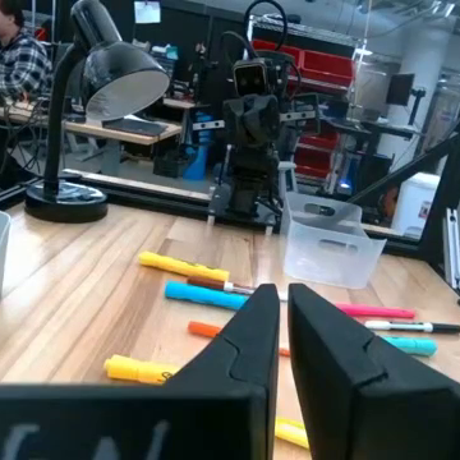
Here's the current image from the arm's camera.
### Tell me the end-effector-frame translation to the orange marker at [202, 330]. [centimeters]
Left by 5.6 cm, down by 17.8 cm and forward by 26.2 cm.

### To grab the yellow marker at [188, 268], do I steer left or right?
Left.

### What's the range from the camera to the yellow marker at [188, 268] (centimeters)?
Approx. 52.8 cm.

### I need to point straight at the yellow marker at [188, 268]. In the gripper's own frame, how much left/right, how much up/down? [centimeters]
Left by 8.7 cm and down by 16.7 cm.

